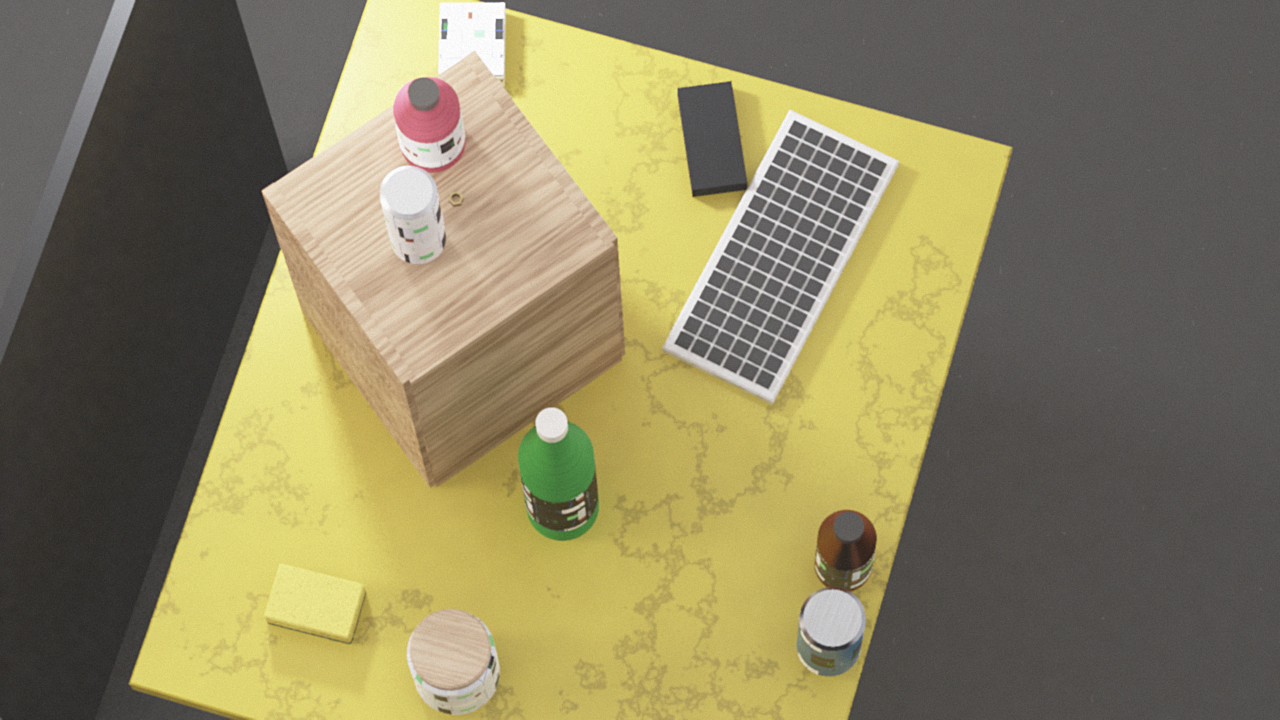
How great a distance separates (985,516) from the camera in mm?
4639

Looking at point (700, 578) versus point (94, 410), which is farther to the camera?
point (94, 410)

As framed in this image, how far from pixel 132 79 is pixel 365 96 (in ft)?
0.827

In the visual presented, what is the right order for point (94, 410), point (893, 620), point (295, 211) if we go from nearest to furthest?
1. point (295, 211)
2. point (94, 410)
3. point (893, 620)

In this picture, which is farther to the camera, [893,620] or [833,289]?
[893,620]

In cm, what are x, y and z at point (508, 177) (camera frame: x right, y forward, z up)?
(-12.7, 355.8, 17.6)

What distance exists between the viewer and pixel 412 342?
3.508 m

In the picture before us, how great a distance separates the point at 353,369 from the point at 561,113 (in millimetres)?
385

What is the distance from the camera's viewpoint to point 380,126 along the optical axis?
3.576 m

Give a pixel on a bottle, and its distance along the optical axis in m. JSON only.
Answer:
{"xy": [845, 550], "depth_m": 3.688}

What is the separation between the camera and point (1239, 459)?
4.656 meters

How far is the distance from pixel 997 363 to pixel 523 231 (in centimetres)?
129.7

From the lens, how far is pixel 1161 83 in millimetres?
4813

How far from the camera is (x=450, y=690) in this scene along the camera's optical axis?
3672mm

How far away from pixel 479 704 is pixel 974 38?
1.460 metres

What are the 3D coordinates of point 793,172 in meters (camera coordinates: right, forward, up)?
(0.163, 3.928, 0.200)

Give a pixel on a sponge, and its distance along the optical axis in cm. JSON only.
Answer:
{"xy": [315, 604], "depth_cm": 377.9}

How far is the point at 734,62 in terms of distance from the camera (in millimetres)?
4831

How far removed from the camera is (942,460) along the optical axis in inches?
183.56
